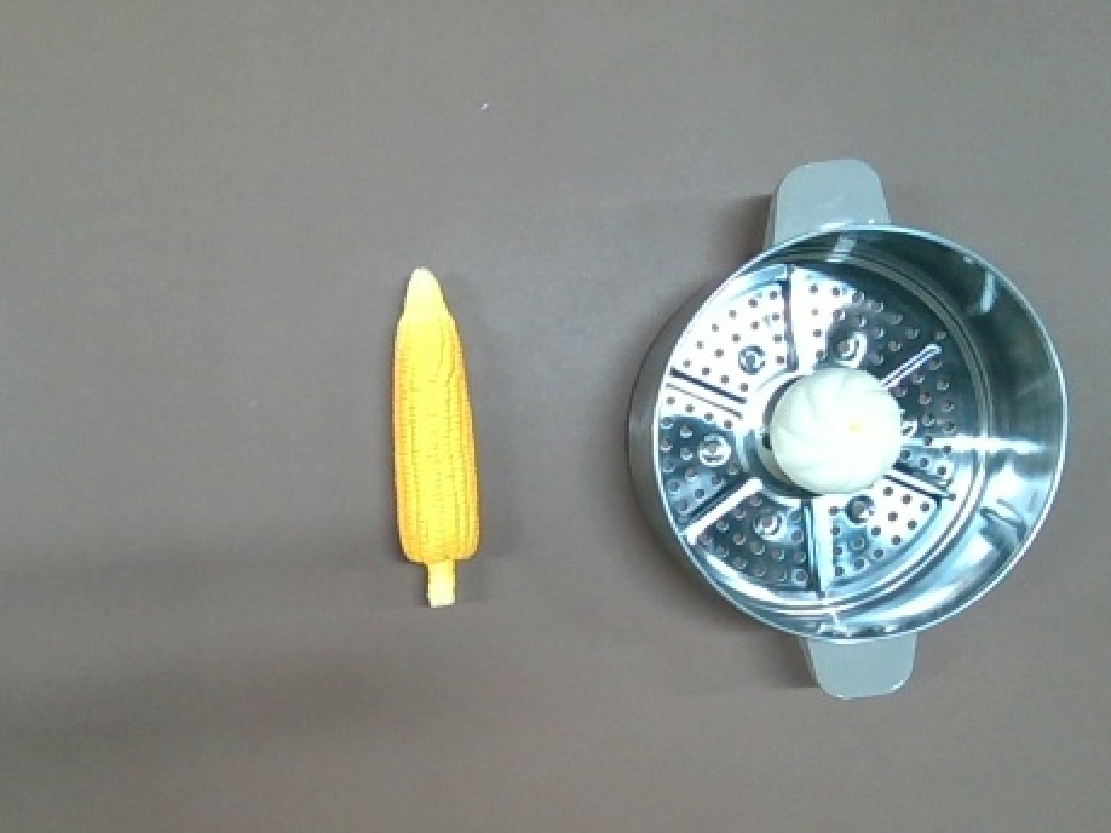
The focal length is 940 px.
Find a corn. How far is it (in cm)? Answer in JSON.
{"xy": [432, 446], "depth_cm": 56.8}
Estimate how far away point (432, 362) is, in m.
0.57
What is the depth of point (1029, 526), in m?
0.55
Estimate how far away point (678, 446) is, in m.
0.60
